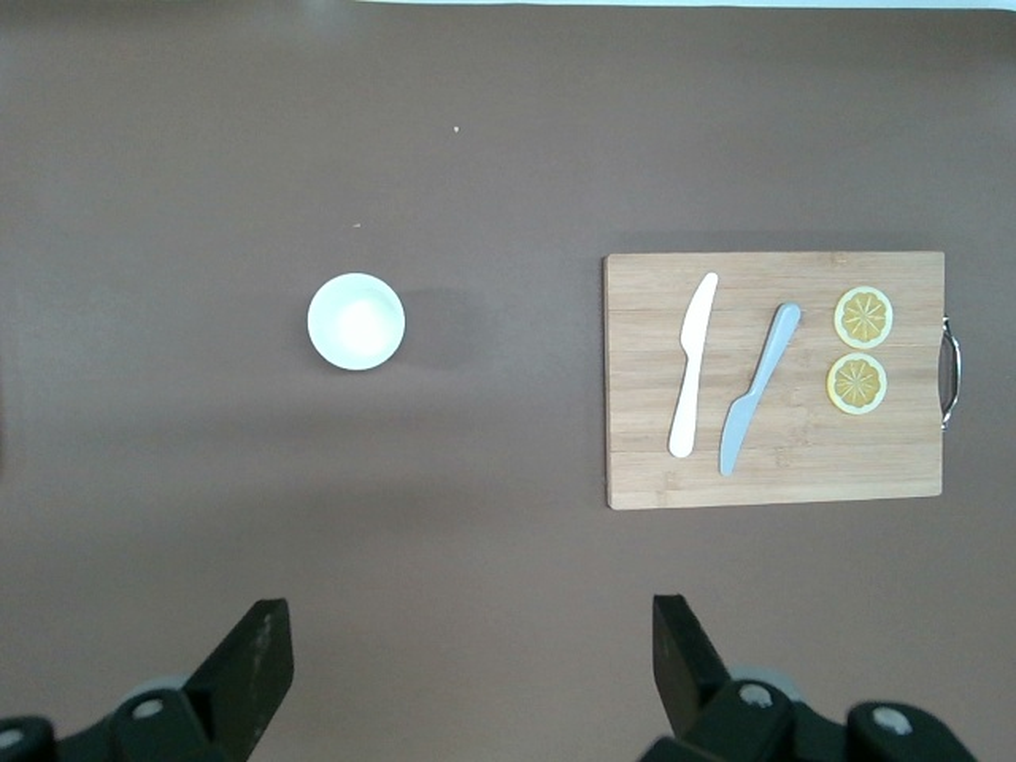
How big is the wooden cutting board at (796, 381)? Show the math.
Real size ≈ 32.5 cm
Edges: (607, 381), (937, 381)
Apparent size = 937 - 607 = 330 px
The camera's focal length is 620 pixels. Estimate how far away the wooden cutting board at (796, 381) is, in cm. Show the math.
Distance from the camera = focal length × real size / apparent size = 620 × 32.5 / 330 = 61.1 cm
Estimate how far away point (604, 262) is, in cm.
57.5
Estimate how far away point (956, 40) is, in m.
0.585
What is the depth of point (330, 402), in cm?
56.8
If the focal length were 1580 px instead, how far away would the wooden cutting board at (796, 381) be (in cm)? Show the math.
Distance from the camera = focal length × real size / apparent size = 1580 × 32.5 / 330 = 155.6 cm
